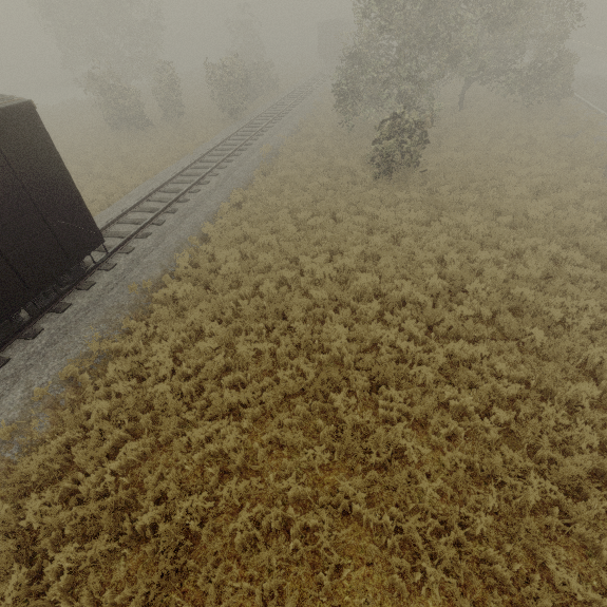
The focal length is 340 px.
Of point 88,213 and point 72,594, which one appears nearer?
point 72,594

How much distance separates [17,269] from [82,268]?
2374 millimetres

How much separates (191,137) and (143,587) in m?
27.1

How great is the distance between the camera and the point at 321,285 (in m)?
9.93

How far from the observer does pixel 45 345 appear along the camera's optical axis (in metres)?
8.81

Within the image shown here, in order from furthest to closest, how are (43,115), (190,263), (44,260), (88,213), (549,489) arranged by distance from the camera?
1. (43,115)
2. (190,263)
3. (88,213)
4. (44,260)
5. (549,489)

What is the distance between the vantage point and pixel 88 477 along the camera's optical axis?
20.7ft

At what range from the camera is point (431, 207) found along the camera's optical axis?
43.3ft

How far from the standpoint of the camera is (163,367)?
26.6 ft

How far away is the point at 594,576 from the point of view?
15.9 ft

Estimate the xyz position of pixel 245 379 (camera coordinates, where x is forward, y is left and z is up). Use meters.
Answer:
(7.90, 1.35, -1.78)

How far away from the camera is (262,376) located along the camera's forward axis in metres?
8.26

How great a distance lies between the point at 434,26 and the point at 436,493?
2104cm

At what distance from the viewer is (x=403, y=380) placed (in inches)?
282

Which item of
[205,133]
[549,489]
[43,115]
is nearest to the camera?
[549,489]

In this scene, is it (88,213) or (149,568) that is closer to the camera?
(149,568)

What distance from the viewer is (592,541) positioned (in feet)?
16.5

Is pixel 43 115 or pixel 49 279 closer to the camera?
pixel 49 279

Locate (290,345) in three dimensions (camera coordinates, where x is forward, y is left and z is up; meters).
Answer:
(8.61, 0.32, -1.08)

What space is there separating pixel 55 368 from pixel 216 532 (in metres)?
5.66

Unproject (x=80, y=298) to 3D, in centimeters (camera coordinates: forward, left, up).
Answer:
(1014, 657, 15)

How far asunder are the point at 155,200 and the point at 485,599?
16.6 metres

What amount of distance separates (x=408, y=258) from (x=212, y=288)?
6.58m
